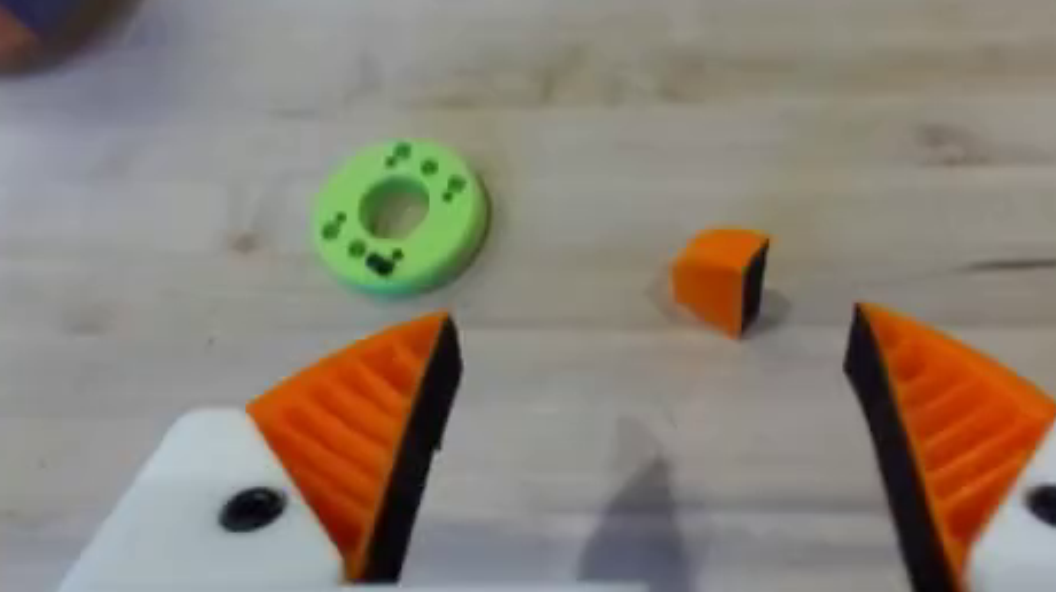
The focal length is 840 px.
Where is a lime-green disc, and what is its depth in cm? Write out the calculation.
Location: (405, 170)
Endpoints: (314, 211), (488, 224)
Size in pixels = √((488 − 314)² + (224 − 211)²) = 174 px
True size ≈ 9.2 cm
Distance from the camera = focal length × true size / size in pixels = 840 × 9.2 / 174 = 44.4 cm
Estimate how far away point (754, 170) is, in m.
0.456
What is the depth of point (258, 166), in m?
0.478
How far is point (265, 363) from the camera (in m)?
0.430
